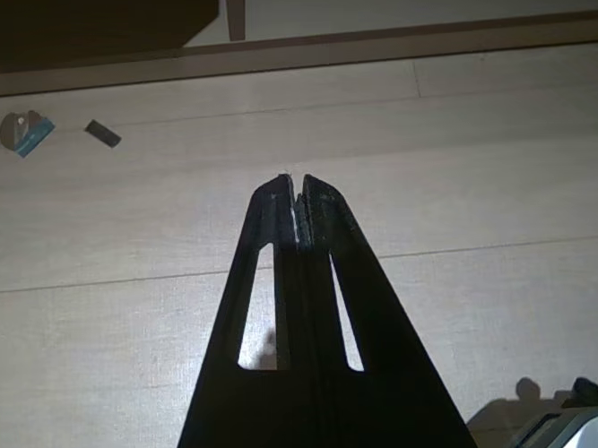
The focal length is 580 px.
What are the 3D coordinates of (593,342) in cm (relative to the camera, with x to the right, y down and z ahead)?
(32.3, 13.1, 67.4)

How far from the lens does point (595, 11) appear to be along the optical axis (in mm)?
696

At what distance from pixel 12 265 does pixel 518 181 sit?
607 millimetres

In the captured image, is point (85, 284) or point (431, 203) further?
point (431, 203)

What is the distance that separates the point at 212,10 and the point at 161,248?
284 millimetres

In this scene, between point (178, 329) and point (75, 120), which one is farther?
point (75, 120)

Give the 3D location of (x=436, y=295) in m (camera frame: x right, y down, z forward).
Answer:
(0.153, 0.081, 0.678)

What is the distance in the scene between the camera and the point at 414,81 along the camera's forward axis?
2.450 feet

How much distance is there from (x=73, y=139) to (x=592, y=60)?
0.66 meters

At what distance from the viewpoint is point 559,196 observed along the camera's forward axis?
28.25 inches

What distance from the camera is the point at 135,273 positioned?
661 mm

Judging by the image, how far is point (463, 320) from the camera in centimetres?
67.2

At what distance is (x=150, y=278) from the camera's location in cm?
66.1

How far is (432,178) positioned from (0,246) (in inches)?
20.49

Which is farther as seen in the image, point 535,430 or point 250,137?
point 250,137

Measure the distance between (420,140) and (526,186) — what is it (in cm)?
13.6

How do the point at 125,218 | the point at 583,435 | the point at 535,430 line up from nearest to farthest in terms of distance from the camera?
1. the point at 583,435
2. the point at 535,430
3. the point at 125,218

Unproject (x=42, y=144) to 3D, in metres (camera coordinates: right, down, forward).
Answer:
(-0.318, -0.098, 0.695)

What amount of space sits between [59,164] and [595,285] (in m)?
0.64

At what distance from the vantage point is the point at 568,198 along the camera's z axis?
71.8cm

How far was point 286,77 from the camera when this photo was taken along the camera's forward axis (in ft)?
2.42

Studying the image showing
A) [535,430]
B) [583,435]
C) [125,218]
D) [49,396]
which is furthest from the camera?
[125,218]

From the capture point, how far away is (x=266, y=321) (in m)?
0.66
